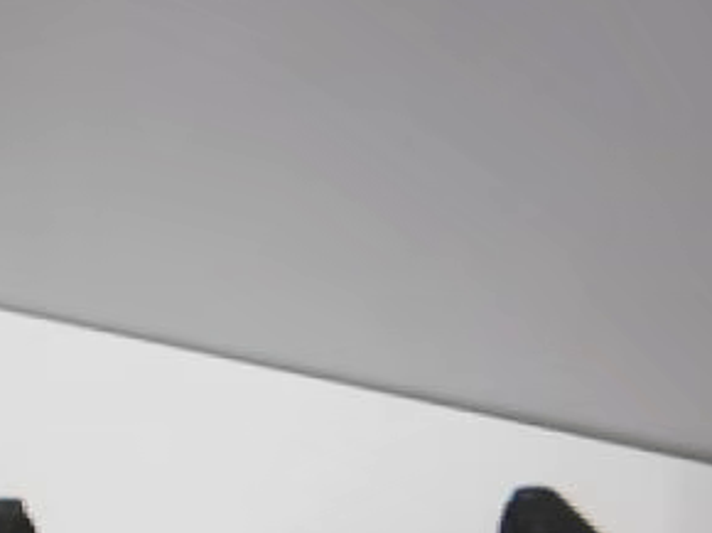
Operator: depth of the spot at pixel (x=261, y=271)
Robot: approximately 30.8 centimeters
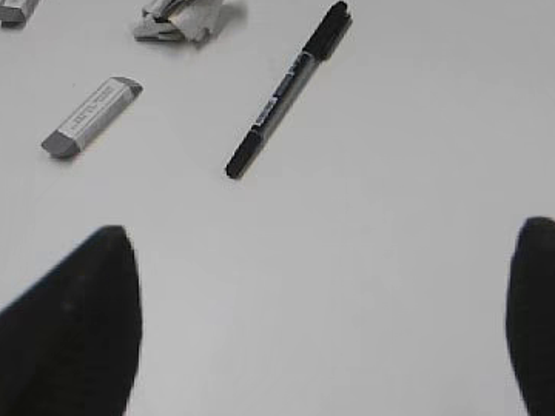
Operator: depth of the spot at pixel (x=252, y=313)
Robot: approximately 36.6 centimeters
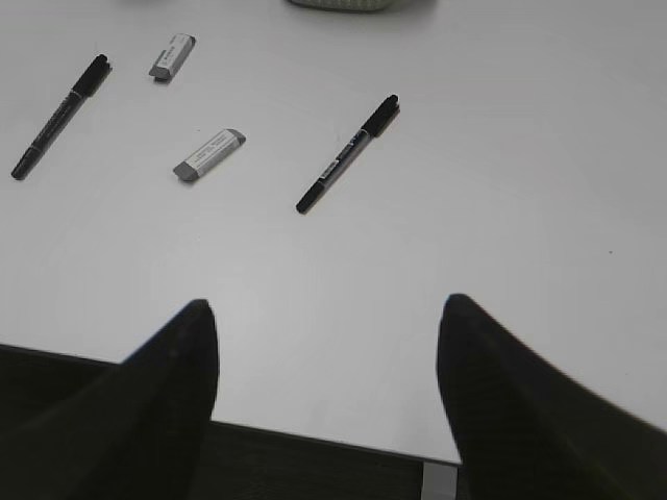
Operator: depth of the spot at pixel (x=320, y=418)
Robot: approximately 31.5 centimeters
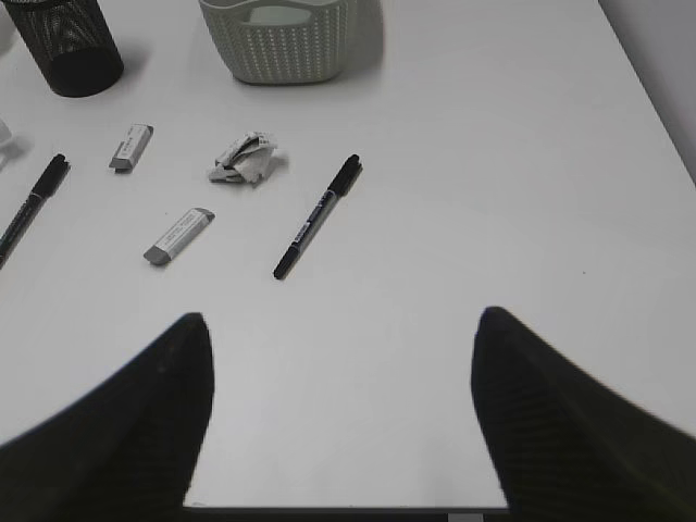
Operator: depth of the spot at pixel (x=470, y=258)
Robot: approximately 40.8 centimeters
